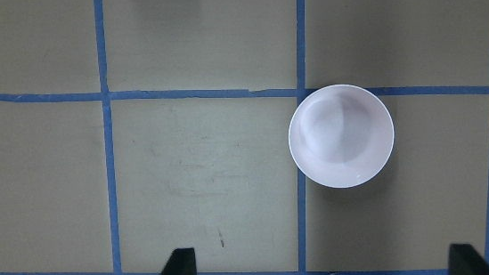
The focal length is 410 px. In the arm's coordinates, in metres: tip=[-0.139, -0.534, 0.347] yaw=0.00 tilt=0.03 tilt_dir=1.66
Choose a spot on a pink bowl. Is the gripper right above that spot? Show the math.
Pink bowl: pixel (341, 135)
Going straight down, the gripper lands at: (300, 129)
Error right in the image ~ 0.050 m
Error up in the image ~ -0.010 m
Image right, in the arm's axes = (cos(yaw), sin(yaw)) = (cos(0.00), sin(0.00)) = (1.000, 0.000)
Image up, in the arm's axes = (-sin(yaw), cos(yaw)) = (0.000, 1.000)
Move = error right * image right + error up * image up = 0.050 * (1.000, 0.000) + (-0.010) * (0.000, 1.000) = (0.050, -0.010) m
Target = tip + move = (-0.139, -0.534) + (0.050, -0.010) = (-0.089, -0.544) m
Length of the move = sqrt(0.050**2 + (-0.010)**2) = 0.051 m
Lined up (within 0.02 m)? 0.051 >= 0.02, so no
